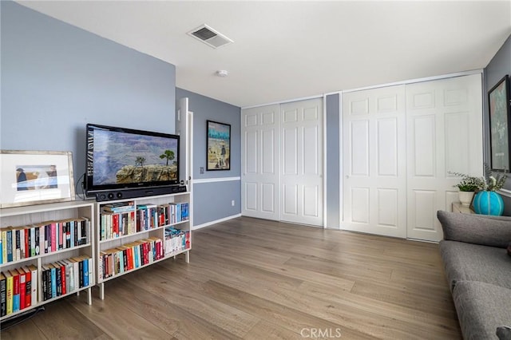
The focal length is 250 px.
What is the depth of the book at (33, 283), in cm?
172.8
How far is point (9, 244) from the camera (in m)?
1.646
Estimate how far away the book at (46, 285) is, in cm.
178.4
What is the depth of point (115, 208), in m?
2.275
